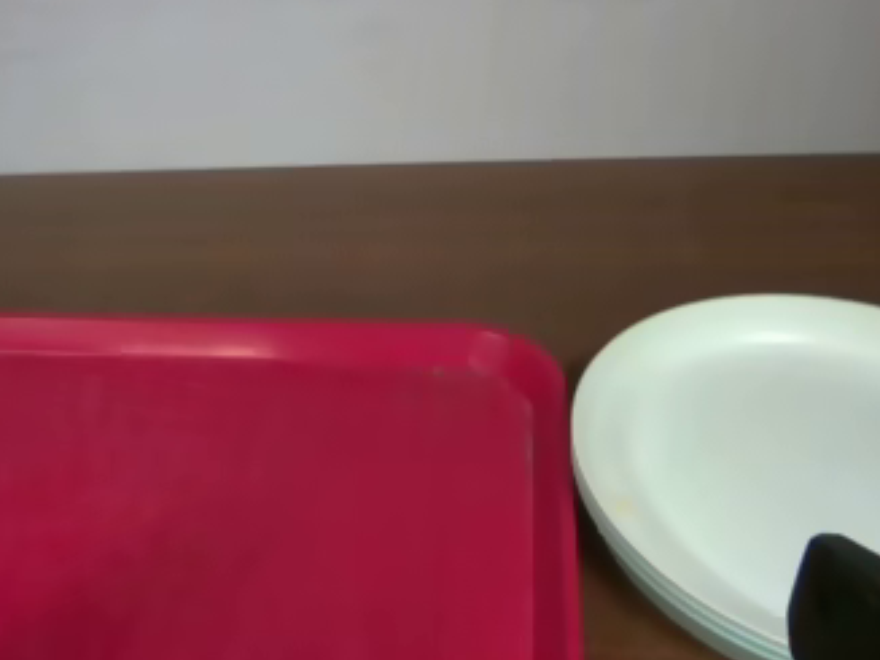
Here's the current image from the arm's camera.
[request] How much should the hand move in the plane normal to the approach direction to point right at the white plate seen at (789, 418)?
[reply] right 17cm and down 13cm
